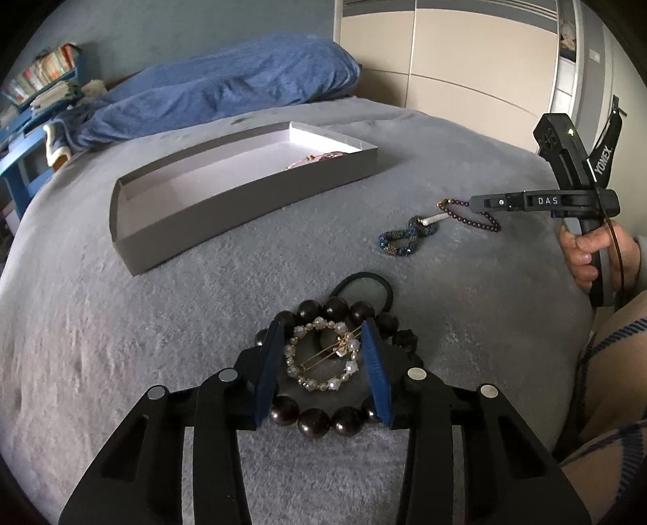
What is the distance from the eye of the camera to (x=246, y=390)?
70mm

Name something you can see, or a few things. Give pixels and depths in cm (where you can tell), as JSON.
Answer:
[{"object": "blue duvet", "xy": [218, 93], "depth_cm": 72.9}, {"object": "black bead bracelet", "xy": [324, 420]}, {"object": "wardrobe", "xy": [465, 57]}, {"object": "round pearl hair clip", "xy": [322, 360], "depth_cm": 12.3}, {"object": "blue beaded bracelet", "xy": [407, 240]}, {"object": "black hair tie", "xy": [366, 283]}]

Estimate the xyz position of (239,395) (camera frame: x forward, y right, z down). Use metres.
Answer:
(0.068, -0.026, 0.040)

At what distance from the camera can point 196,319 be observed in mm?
137

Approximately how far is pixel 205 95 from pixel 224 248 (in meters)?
0.903

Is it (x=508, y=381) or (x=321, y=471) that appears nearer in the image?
(x=321, y=471)

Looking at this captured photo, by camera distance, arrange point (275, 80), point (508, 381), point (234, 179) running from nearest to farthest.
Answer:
point (508, 381)
point (234, 179)
point (275, 80)

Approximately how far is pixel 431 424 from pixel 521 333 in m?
0.129

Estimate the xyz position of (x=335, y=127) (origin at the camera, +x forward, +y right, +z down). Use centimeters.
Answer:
(50.1, 2.6, -31.6)

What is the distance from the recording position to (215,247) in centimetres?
18.6

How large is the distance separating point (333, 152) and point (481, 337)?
0.959 feet

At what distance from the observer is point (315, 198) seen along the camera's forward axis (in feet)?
0.800

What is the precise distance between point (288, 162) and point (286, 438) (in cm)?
31.5

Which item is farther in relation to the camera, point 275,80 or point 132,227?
point 275,80

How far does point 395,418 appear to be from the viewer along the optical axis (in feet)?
0.201

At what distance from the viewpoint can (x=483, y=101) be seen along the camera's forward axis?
87.5cm

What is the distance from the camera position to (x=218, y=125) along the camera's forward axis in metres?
0.543

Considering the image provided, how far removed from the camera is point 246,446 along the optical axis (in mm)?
87
